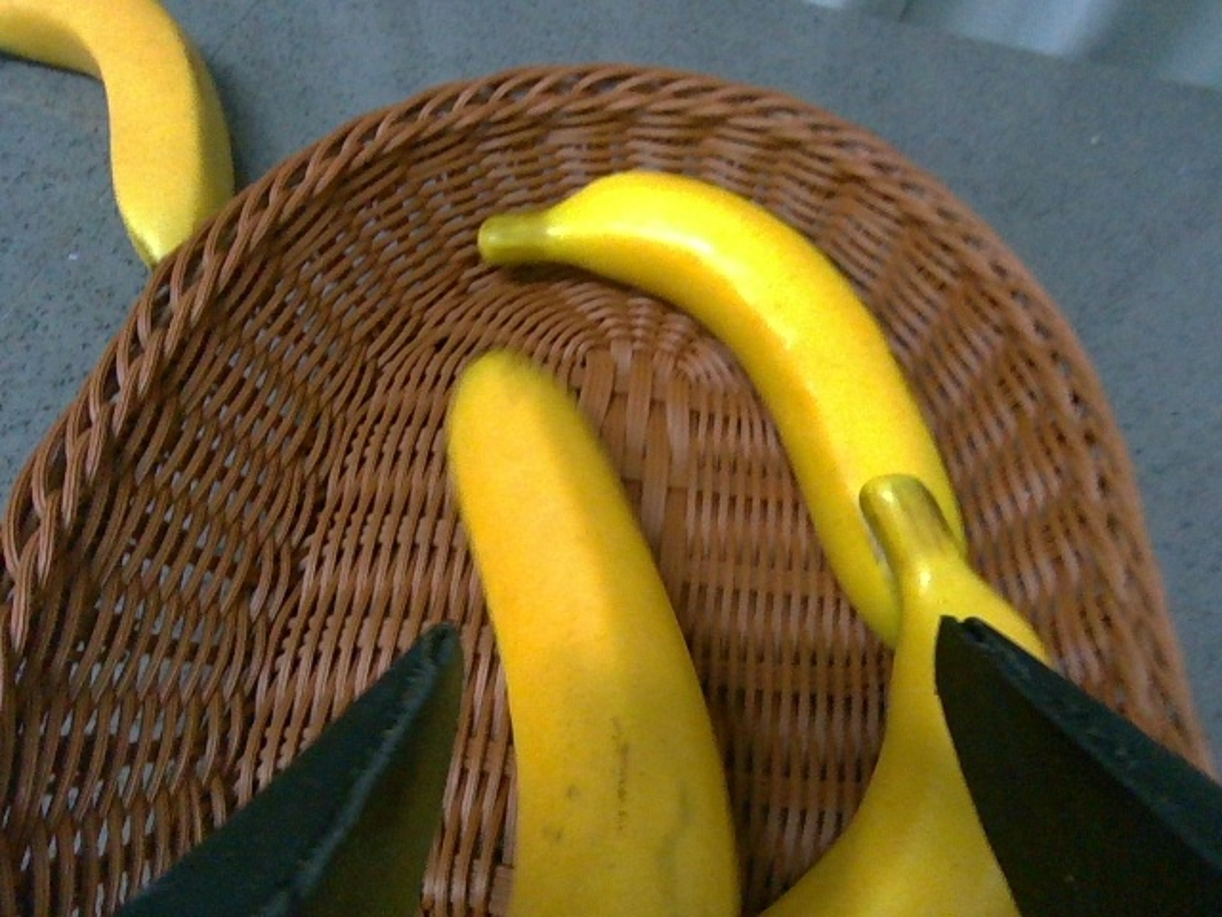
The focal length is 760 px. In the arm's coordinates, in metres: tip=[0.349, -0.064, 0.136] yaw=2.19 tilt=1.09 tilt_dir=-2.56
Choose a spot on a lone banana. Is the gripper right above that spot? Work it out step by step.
Lone banana: pixel (163, 115)
Going straight down, the gripper lands at: (636, 719)
Offset right in the picture ≈ -0.161 m
Offset up in the picture ≈ 0.210 m
Picture right, in the arm's axes = (cos(yaw), sin(yaw)) = (cos(2.19), sin(2.19)) = (-0.580, 0.814)
Picture up, in the arm's axes = (-sin(yaw), cos(yaw)) = (-0.814, -0.580)
Move = offset right × picture right + offset up × picture up = -0.161 × (-0.580, 0.814) + 0.210 × (-0.814, -0.580) = (-0.078, -0.253) m
Goal = tip + move = (0.349, -0.064) + (-0.078, -0.253) = (0.271, -0.317) m
Distance to move = √((-0.078)² + (-0.253)²) = 0.265 m
Lined up (within 0.02 m)? 0.265 ≥ 0.02, so no
